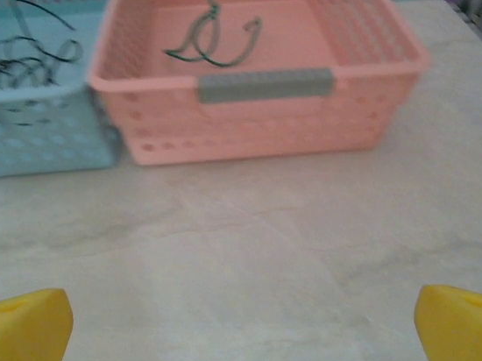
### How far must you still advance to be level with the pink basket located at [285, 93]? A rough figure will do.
~5in

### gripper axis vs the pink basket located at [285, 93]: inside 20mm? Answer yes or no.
no

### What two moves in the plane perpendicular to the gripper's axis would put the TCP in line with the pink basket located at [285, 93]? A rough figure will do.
1in right, then 1in up

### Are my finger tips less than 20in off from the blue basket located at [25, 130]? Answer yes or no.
yes

